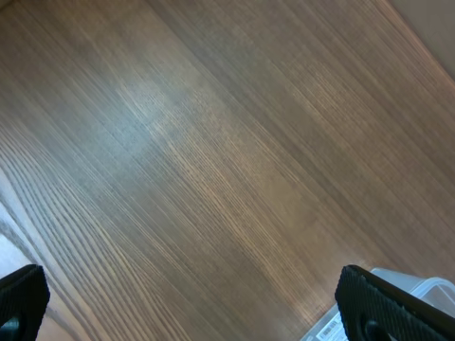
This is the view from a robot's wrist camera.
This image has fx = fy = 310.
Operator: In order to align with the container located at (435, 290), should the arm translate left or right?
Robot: Right
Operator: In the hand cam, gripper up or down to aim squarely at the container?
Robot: Down
